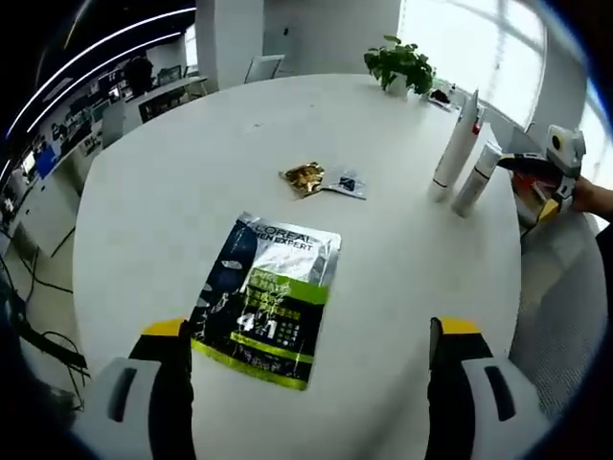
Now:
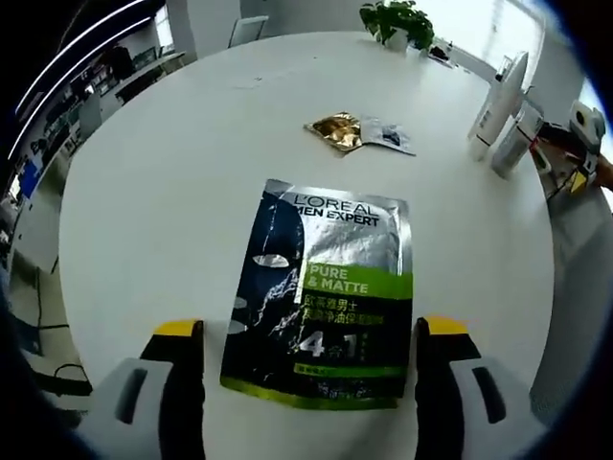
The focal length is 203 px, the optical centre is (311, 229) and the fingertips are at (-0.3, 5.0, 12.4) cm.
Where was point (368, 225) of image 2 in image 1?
[303, 250]
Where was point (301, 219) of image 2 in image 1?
[256, 241]
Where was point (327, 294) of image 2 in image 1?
[262, 291]
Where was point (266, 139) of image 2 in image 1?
[249, 181]
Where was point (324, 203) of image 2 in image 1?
[275, 232]
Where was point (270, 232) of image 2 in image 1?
[234, 247]
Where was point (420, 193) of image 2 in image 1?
[361, 229]
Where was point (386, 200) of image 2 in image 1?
[324, 233]
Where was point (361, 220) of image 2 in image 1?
[299, 246]
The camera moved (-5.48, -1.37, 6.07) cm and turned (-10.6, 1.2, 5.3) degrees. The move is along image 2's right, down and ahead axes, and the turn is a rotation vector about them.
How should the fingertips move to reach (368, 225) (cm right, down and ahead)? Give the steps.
In image 1: (303, 250)
Lens distortion: small
Corrected for the turn = (303, 250) rotated by (10.6, -1.2, -5.3) degrees = (299, 213)
Parallax in x = 299 - 368 = -69 px
Pixels from centre = 299 - 311 = -12 px
Depth = (focal length × move right - pixels from centre × move ahead) / parallax = (203 × (-5.48) - (-12) × 6.07) / (-69) = (-1112.44 - (-72.84)) / (-69) = -1039.6 / (-69) = 15.1 cm
Right of the camera ≈ 4.4 cm
Down from the camera ≈ -0.3 cm
Offset = (right, down, depth) - fingertips = (4.4, -0.3, 15.1) - (-0.3, 5.0, 12.4) = (4.7, -5.3, 2.7) cm
Between the fingers? no
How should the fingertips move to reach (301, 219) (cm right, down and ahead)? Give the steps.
In image 1: (256, 241)
Lens distortion: small
Corrected for the turn = (256, 241) rotated by (10.6, -1.2, -5.3) degrees = (251, 209)
Parallax in x = 251 - 301 = -50 px
Pixels from centre = 251 - 311 = -60 px
Depth = (focal length × move right - pixels from centre × move ahead) / parallax = (203 × (-5.48) - (-60) × 6.07) / (-50) = (-1112.44 - (-364.2)) / (-50) = -748.24 / (-50) = 15.0 cm
Right of the camera = (x - centre x) × depth / focal length = (301 - 311) × 15.0 / 203 = -0.7 cm
Down from the camera = (y - centre y) × depth / focal length = (219 - 229) × 15.0 / 203 = -0.7 cm
Offset = (right, down, depth) - fingertips = (-0.7, -0.7, 15.0) - (-0.3, 5.0, 12.4) = (-0.4, -5.7, 2.6) cm
Between the fingers? no
